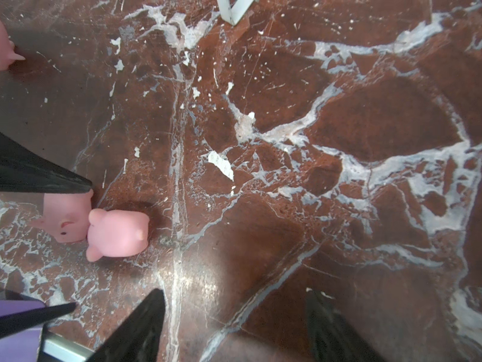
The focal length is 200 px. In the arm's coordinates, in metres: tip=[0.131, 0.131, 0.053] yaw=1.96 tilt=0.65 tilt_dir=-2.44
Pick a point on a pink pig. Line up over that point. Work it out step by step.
Pink pig: pixel (118, 229)
Where the gripper would land: (246, 270)
Error right in the image ≈ -0.081 m
Error up in the image ≈ 0.028 m
Image right, in the arm's axes = (cos(yaw), sin(yaw)) = (cos(1.96), sin(1.96)) = (-0.379, 0.925)
Image up, in the arm's axes = (-sin(yaw), cos(yaw)) = (-0.925, -0.379)
Move = error right · image right + error up · image up = -0.081 · (-0.379, 0.925) + 0.028 · (-0.925, -0.379) = (0.005, -0.086) m
Target = tip + move = (0.131, 0.131) + (0.005, -0.086) = (0.136, 0.045) m
Length of the move = √(0.005² + (-0.086)²) = 0.086 m
Already lined up (within 0.02 m)? 0.086 ≥ 0.02, so no
